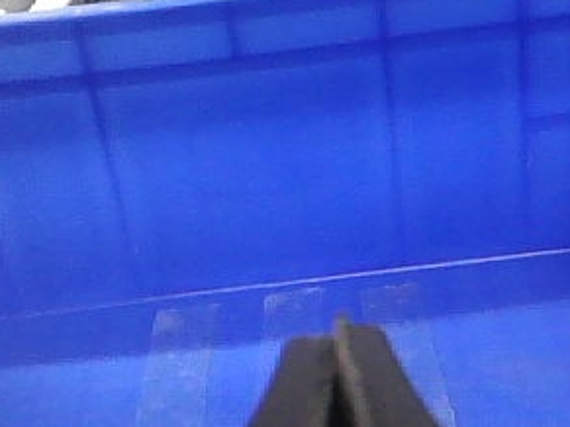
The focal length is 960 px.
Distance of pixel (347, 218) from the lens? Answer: 48.0cm from the camera.
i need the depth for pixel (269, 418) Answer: Close to 9.4cm.
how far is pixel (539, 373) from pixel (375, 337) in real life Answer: Roughly 32.3cm in a straight line.
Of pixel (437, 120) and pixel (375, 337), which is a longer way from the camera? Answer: Looks like pixel (437, 120).
